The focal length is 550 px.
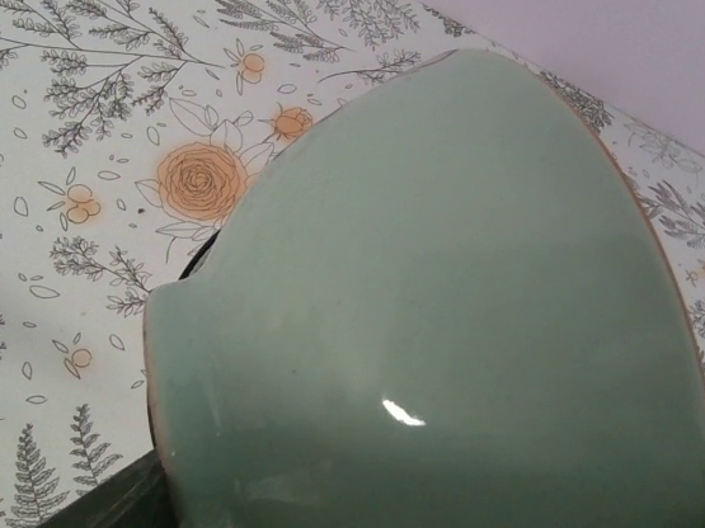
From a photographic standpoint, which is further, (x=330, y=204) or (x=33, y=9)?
(x=33, y=9)

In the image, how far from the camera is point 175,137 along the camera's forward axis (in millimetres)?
268

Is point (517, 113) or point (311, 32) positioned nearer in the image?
point (517, 113)

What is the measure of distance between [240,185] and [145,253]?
2.10 inches

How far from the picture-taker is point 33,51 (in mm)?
263

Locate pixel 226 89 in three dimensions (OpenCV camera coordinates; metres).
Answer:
(-0.062, -0.087, 0.280)

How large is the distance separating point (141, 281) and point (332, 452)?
0.650ft

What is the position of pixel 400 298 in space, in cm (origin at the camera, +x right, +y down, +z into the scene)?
(0.6, 0.5, 7.1)

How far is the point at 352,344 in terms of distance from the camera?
0.071 metres

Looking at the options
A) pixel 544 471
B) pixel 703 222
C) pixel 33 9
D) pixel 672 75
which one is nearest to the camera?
pixel 544 471

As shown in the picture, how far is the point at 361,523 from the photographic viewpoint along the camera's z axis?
7.0 centimetres

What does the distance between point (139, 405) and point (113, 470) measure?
2.6 cm

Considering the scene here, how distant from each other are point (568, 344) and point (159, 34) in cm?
27.4

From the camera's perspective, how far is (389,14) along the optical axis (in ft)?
1.038

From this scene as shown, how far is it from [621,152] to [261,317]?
1.060 ft

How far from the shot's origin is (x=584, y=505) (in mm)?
65

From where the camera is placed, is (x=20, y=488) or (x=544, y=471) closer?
(x=544, y=471)

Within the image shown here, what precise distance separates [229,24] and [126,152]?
0.089 m

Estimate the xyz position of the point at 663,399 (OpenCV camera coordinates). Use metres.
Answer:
(0.040, 0.017, 0.066)

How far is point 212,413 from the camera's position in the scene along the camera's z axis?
0.077 meters

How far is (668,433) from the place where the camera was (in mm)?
66

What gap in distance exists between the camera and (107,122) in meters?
0.262

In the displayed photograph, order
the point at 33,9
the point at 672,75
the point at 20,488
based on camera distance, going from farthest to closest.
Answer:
the point at 672,75
the point at 33,9
the point at 20,488
